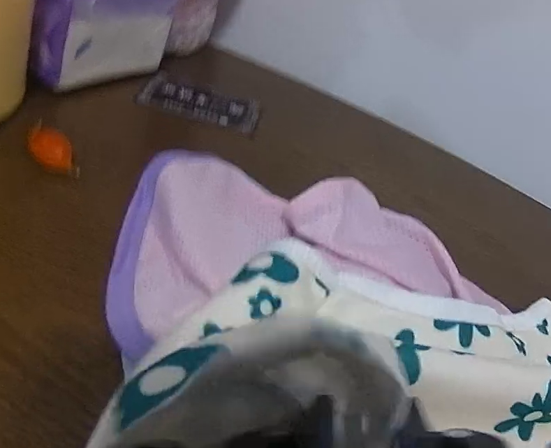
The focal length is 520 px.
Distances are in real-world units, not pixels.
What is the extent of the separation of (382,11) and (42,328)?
0.386 m

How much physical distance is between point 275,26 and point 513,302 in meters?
0.337

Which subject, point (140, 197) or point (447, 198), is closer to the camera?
point (140, 197)

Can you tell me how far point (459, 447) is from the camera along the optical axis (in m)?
0.089

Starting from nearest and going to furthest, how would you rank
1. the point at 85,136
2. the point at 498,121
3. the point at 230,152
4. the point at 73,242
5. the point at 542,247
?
1. the point at 73,242
2. the point at 85,136
3. the point at 230,152
4. the point at 542,247
5. the point at 498,121

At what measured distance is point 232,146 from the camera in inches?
13.23

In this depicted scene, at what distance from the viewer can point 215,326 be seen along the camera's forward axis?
15.9 centimetres

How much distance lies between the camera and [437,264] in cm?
24.2

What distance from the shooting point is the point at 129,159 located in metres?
0.289

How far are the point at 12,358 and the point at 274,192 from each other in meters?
0.181

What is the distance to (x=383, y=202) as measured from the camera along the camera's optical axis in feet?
1.114

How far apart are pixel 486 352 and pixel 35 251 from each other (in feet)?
0.652

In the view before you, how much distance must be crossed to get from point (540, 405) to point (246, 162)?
22.3 centimetres

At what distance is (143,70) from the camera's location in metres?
0.377

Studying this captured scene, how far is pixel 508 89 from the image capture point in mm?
424

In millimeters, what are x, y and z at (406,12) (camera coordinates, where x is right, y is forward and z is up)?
(110, 428, 192)

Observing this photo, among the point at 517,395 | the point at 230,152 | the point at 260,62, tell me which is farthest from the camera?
the point at 260,62

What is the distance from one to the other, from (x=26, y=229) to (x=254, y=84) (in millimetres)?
260

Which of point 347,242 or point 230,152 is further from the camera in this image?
point 230,152

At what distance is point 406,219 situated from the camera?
266 millimetres

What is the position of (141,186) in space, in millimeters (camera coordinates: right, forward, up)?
(-68, 255, 19)

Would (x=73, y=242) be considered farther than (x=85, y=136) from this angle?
No

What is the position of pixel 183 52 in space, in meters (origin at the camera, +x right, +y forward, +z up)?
(-0.084, 0.434, 0.151)
